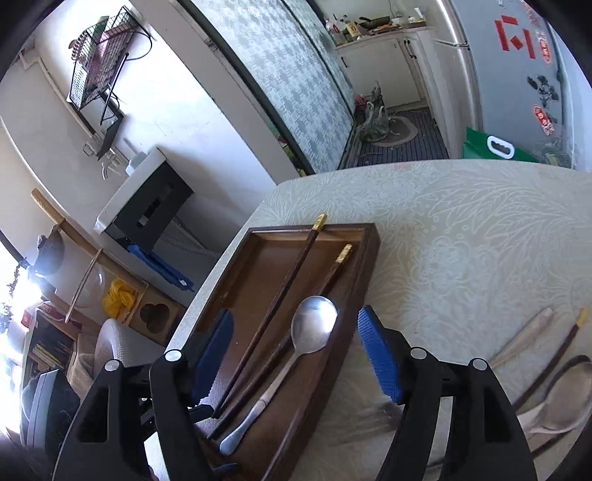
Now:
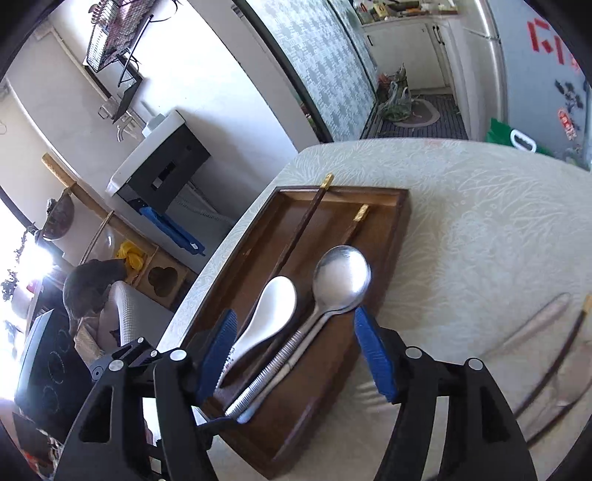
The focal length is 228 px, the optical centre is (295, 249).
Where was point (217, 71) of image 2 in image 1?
[193, 108]
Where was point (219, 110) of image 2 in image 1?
[198, 147]
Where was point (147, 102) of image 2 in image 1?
[129, 139]
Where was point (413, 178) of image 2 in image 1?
[382, 208]
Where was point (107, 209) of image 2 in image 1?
[96, 247]
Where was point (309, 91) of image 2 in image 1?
[284, 121]
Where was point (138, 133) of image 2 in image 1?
[122, 170]
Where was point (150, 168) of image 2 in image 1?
[134, 206]
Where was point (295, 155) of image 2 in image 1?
[272, 189]
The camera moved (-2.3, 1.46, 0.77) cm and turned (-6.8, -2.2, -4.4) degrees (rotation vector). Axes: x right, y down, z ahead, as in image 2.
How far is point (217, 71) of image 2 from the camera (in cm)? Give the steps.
Same point in image 1: (193, 108)
Lens distortion: too large to triangulate
Estimated depth ≈ 46.1 cm
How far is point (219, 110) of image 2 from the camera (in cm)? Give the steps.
Same point in image 1: (198, 147)
Lens distortion: too large to triangulate
Estimated depth ≈ 60.1 cm
